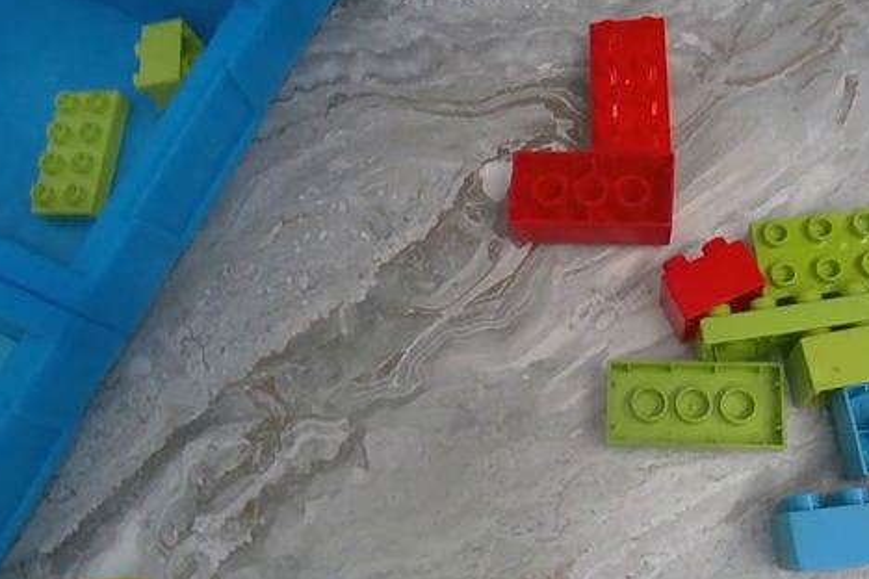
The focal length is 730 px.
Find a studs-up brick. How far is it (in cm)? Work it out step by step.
Position in the image: (78, 166)
Endpoints: (47, 145), (115, 162)
Apparent span = √((115 - 47)² + (162 - 145)²) = 70 px
Physical span ≈ 3.4 cm
Depth = focal length × physical span / apparent span = 730 × 3.4 / 70 = 35.5 cm
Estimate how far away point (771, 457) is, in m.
0.269
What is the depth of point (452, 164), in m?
0.322
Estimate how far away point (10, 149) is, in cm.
36.0
